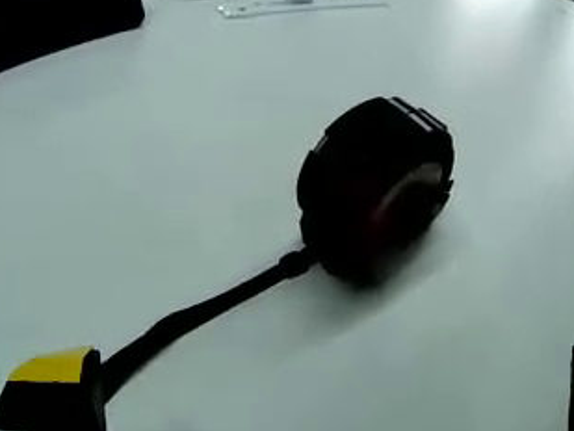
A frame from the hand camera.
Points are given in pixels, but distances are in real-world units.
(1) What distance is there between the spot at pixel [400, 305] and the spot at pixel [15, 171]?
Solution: 286 millimeters or so.
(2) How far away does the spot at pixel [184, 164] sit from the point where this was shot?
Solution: Approximately 275 millimeters.
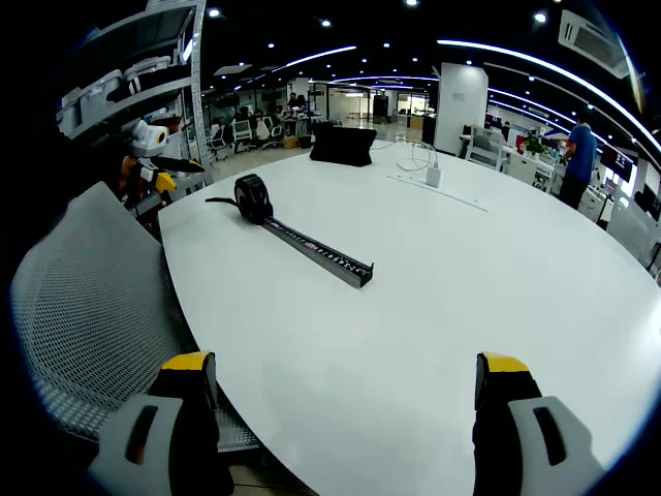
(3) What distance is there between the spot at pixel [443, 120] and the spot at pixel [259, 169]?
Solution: 5213 millimeters or so.
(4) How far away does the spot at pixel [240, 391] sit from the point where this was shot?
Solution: Approximately 158 millimeters.
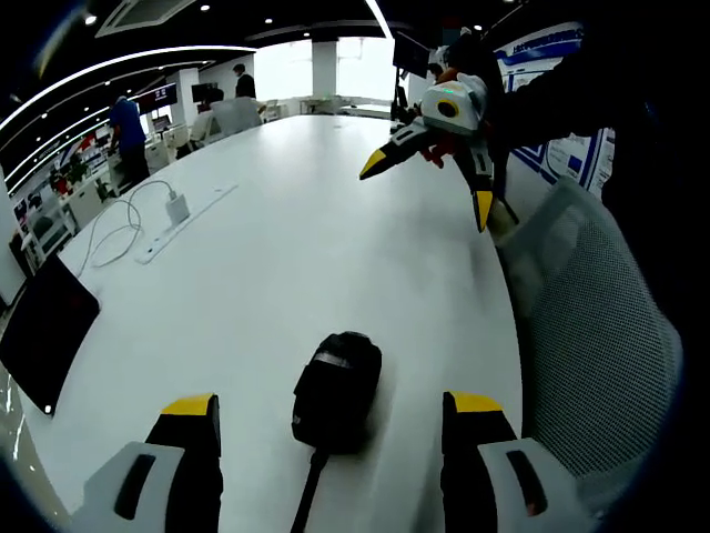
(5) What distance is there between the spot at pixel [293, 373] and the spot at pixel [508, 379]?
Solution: 234 millimeters or so.
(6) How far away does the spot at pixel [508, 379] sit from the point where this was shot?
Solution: Approximately 198 millimeters.
